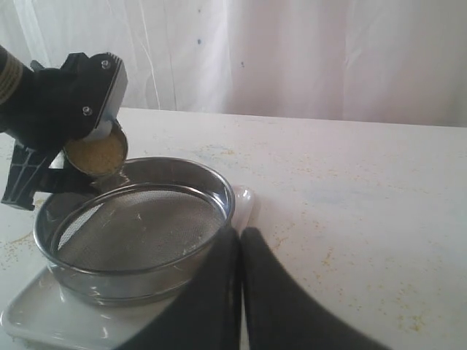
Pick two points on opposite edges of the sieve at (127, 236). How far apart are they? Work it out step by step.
Physical span ≈ 19.5 cm
Edges: (51, 271), (231, 190)
Apparent span = √((231 − 51)² + (271 − 190)²) = 197 px
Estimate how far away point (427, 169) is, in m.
0.534
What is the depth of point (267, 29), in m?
0.737
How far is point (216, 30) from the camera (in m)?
0.773
